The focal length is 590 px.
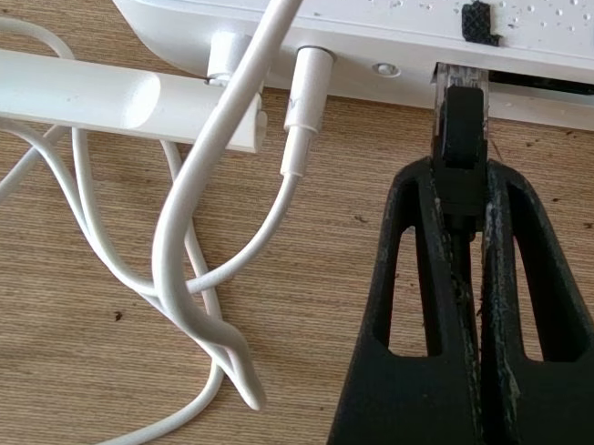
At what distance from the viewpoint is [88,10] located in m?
0.167

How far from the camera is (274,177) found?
153 mm

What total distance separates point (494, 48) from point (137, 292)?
0.092 meters

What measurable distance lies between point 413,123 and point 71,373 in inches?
3.95

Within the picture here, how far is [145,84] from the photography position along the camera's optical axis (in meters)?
0.133

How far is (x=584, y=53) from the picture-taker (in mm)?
115

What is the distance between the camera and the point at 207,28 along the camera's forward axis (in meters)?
0.132

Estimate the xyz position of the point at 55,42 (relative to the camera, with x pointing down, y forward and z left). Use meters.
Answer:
(-0.045, 0.157, 0.058)

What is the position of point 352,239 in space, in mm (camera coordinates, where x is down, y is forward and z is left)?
(4, 147, -14)

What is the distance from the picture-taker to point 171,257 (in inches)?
2.52

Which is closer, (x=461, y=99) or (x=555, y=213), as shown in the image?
(x=461, y=99)

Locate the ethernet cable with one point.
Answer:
[458, 129]

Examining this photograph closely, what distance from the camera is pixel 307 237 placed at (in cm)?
14.8

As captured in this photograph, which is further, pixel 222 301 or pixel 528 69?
pixel 222 301

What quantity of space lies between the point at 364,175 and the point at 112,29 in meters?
0.077

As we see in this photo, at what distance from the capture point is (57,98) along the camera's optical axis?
0.441 feet
